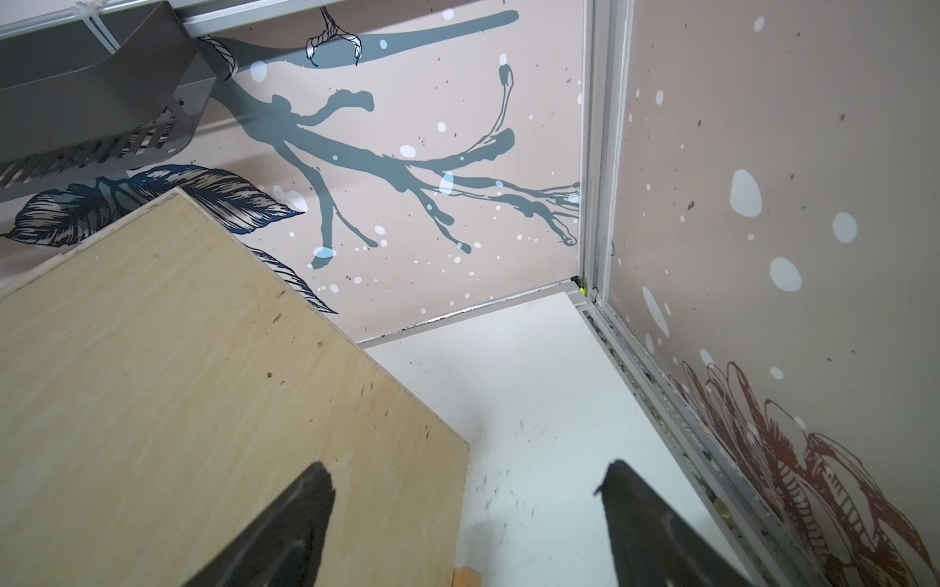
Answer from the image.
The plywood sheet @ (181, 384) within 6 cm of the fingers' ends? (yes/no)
No.
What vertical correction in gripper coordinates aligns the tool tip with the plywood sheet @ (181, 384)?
2.1 cm down.
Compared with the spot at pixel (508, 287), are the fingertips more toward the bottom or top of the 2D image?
Bottom.
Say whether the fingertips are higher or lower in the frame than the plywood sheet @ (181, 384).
Lower.
